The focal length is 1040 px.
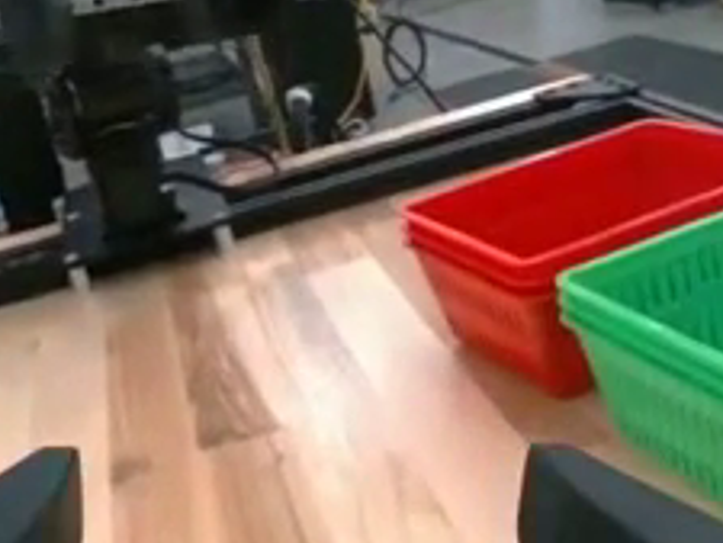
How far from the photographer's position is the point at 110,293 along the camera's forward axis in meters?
0.733

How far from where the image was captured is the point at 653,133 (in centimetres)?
57.3

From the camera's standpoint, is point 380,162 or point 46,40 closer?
point 46,40

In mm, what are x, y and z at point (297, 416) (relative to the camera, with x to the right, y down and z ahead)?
(-33, 72, 514)

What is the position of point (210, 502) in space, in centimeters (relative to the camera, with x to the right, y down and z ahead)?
(-6.7, 10.2, 45.1)

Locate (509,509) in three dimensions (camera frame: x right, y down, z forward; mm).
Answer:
(56, 93, 416)

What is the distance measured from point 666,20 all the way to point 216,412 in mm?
3501

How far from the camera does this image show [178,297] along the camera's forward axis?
701 mm

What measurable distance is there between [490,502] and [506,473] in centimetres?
2.1

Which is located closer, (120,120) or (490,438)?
(490,438)

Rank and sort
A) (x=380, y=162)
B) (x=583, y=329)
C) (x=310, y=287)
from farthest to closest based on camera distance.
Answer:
(x=380, y=162) > (x=310, y=287) > (x=583, y=329)

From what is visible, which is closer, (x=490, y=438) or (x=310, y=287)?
(x=490, y=438)

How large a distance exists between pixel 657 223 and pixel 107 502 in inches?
10.59

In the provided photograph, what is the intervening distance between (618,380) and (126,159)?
425mm

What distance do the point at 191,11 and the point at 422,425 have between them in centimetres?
25.3

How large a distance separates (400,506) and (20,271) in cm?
42.4

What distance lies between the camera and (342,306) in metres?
0.632

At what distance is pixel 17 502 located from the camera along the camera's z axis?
0.085 m

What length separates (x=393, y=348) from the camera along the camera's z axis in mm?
567

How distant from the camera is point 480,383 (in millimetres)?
512

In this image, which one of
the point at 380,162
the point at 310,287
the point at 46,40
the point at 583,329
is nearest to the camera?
the point at 583,329

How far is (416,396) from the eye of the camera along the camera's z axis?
51.2 centimetres

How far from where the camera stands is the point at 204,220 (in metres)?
0.759
